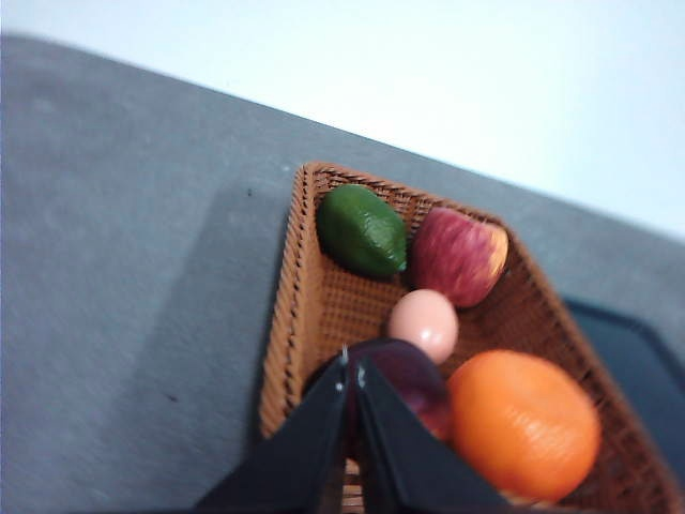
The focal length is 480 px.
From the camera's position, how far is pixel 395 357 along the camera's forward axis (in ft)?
0.72

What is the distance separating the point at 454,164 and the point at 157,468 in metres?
0.65

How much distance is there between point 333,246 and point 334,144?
0.32 meters

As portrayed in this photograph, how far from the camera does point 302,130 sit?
2.179ft

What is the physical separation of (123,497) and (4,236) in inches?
7.63

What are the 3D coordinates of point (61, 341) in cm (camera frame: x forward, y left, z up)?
(25.3, 15.3, -4.4)

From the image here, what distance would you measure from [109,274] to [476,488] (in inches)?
11.44

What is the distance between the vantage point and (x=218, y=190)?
0.44 meters

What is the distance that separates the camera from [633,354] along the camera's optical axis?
44.6 cm

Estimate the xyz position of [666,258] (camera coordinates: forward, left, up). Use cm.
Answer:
(74.0, -46.8, -0.4)

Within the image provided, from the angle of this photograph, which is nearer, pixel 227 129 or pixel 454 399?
pixel 454 399

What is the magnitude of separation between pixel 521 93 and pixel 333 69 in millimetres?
277

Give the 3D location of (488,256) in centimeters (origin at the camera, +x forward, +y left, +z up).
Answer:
(35.1, -9.5, 0.0)

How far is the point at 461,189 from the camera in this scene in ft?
2.25

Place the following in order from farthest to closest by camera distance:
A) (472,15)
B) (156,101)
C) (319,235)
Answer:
1. (472,15)
2. (156,101)
3. (319,235)

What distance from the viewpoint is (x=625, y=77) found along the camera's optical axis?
708 millimetres

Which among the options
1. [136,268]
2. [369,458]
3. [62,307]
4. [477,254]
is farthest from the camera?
[477,254]

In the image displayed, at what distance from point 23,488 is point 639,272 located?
684 mm

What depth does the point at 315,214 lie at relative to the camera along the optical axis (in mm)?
379

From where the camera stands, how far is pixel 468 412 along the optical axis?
0.761 ft

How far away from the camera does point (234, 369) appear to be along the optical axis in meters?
0.28

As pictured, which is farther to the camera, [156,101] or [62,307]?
[156,101]

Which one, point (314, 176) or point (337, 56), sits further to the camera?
point (337, 56)
